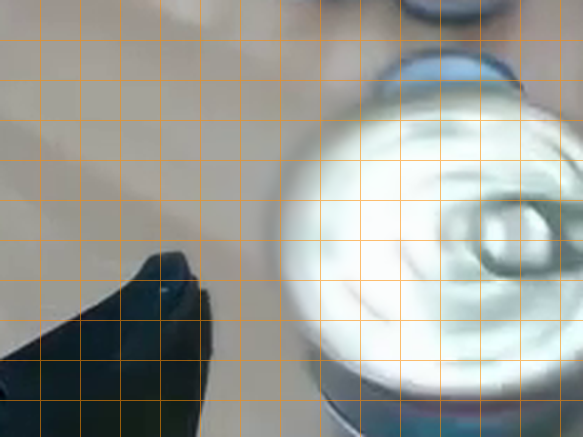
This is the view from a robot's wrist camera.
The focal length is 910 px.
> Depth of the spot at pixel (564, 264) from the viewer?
19.7 cm
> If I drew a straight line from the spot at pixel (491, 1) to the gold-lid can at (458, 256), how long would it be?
38.7 cm
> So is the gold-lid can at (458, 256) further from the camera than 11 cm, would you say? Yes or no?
Yes
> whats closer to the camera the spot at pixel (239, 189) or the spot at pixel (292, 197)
The spot at pixel (292, 197)
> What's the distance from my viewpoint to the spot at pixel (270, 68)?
35.6 cm
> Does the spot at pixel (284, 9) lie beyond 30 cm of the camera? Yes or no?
Yes
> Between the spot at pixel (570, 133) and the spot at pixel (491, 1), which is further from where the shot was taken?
The spot at pixel (491, 1)
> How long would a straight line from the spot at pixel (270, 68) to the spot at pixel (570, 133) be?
16.4 cm
